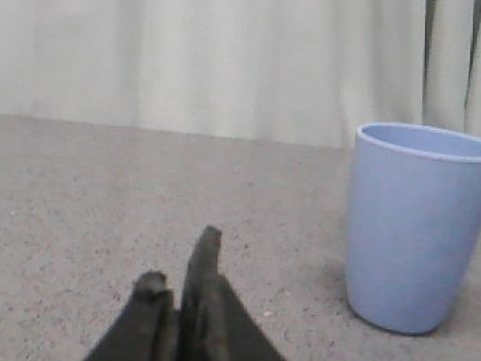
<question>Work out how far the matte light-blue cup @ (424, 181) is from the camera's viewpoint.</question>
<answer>Around 34.4 centimetres.</answer>
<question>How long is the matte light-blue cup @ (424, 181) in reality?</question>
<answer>Around 12.3 centimetres.</answer>
